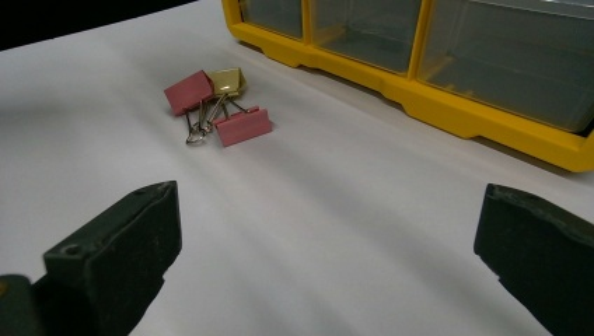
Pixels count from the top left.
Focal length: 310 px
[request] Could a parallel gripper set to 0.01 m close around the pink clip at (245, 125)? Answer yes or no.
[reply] No.
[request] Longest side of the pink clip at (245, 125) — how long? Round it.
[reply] 0.04 m.
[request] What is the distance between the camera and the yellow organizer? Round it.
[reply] 0.21 m.
